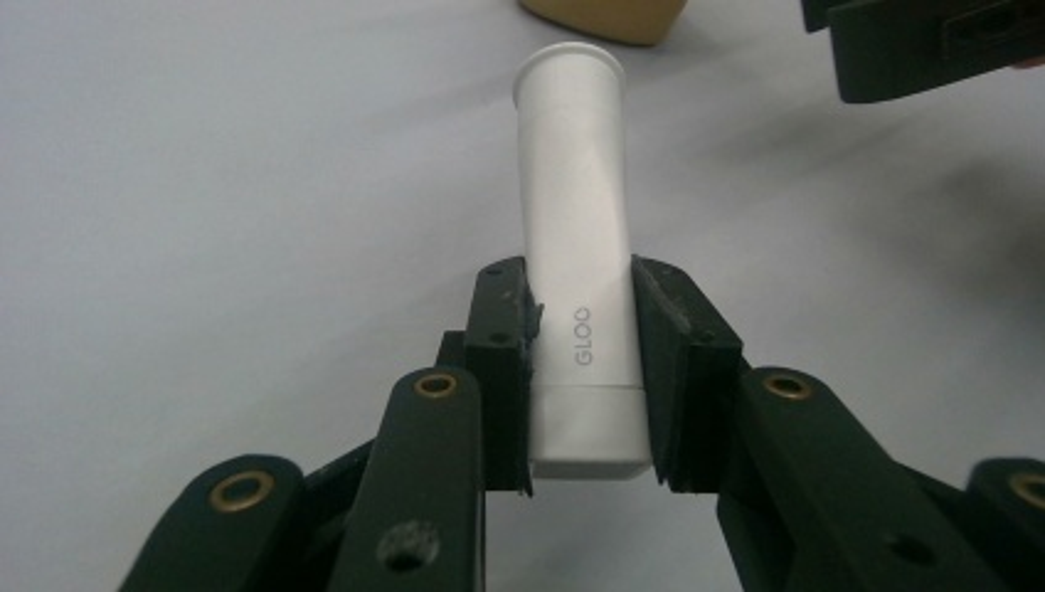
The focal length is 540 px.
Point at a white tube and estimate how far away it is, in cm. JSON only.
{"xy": [590, 432], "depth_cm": 7.9}
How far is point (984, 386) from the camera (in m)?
0.16
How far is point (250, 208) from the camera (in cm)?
15.9
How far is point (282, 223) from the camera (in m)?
0.16
